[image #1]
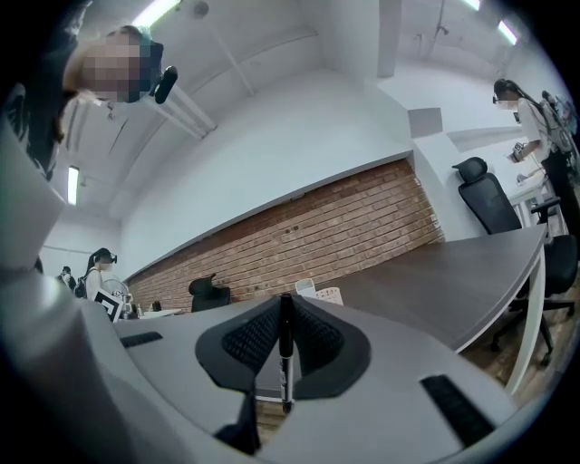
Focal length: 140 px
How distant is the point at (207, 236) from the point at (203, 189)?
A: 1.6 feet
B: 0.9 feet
A

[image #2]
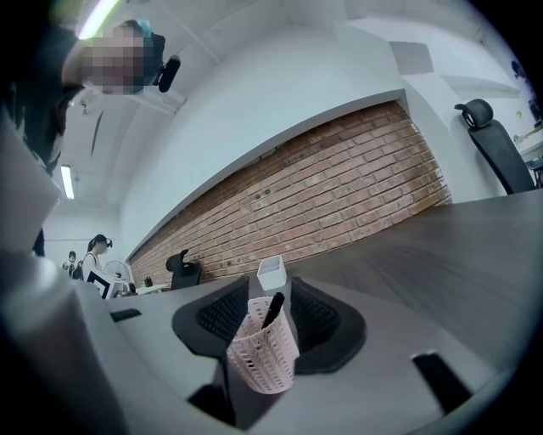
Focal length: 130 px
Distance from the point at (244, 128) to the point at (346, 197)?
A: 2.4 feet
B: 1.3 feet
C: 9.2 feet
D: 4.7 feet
A

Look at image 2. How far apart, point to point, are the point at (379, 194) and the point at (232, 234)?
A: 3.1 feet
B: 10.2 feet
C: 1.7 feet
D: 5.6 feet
A

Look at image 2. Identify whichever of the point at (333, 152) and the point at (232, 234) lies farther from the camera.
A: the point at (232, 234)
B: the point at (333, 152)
A

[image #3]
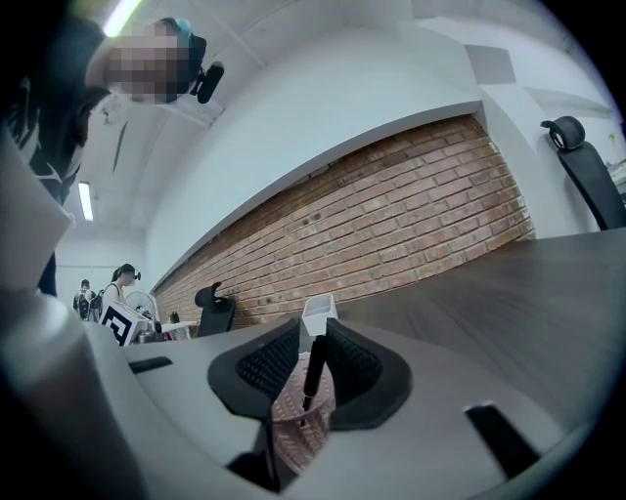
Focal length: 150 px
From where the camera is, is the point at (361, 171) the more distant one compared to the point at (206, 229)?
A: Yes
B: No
B

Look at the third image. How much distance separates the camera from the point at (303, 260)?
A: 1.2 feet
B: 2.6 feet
B

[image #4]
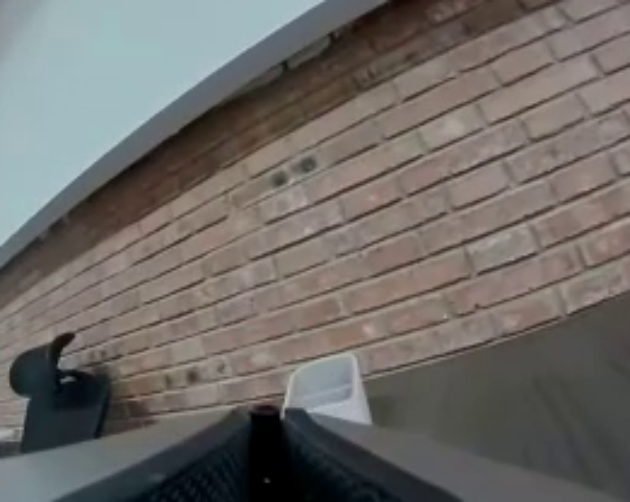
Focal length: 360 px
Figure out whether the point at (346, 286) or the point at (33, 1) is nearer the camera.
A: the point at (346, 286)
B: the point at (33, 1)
A

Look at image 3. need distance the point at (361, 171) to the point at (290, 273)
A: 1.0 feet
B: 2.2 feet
B

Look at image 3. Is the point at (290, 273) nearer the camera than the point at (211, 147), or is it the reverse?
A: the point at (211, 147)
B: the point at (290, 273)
B

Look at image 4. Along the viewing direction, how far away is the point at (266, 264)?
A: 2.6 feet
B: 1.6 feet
A

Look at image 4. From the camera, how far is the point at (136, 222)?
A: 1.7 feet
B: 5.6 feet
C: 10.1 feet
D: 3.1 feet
D

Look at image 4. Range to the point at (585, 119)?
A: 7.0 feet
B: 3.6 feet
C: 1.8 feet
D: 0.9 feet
C

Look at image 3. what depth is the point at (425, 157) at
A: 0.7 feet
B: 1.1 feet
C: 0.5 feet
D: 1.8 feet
D

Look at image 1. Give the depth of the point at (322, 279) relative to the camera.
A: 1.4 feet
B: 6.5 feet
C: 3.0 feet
C

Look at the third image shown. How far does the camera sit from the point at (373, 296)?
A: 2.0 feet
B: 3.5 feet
A

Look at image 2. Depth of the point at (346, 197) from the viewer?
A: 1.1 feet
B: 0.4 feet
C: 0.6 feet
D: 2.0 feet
D

